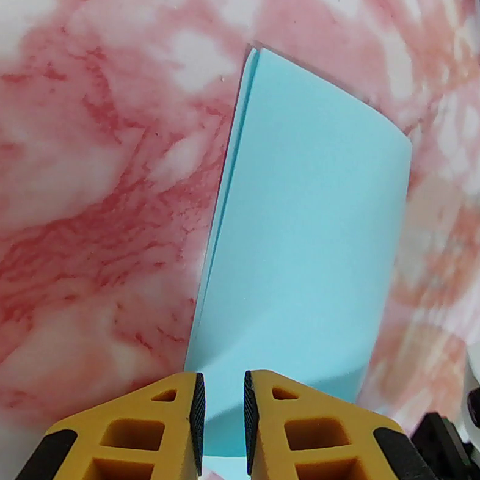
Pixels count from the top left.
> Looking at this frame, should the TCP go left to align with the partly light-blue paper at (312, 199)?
No.
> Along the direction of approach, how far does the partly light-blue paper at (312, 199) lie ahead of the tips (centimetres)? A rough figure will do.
About 4 cm.
